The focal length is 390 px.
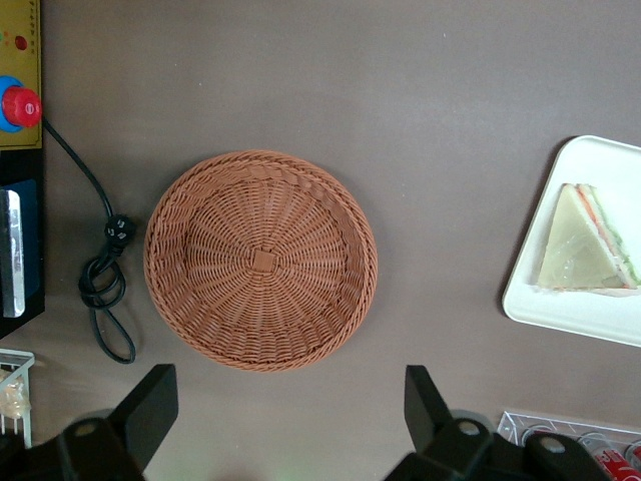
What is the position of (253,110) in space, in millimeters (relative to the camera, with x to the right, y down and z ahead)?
(-87, -169, 486)

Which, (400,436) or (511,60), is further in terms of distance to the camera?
(400,436)

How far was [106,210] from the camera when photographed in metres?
0.516

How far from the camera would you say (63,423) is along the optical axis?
2.027ft

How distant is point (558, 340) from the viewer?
1.899ft

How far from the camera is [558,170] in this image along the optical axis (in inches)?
19.86

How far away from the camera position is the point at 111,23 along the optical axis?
459 millimetres

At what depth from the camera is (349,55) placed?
470mm

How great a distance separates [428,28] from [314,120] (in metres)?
0.172

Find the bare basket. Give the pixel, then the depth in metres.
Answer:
(260, 261), 0.527 metres

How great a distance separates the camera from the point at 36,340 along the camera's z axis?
57.5 centimetres

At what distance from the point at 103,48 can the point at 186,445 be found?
1.936 feet

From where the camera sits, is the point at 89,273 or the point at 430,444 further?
the point at 89,273

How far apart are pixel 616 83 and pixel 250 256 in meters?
0.510

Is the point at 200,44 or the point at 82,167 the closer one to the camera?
the point at 200,44

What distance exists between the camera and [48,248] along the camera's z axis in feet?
1.755

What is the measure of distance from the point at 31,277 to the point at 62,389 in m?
0.212

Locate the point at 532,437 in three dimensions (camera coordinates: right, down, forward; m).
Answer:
(0.055, 0.050, 0.101)
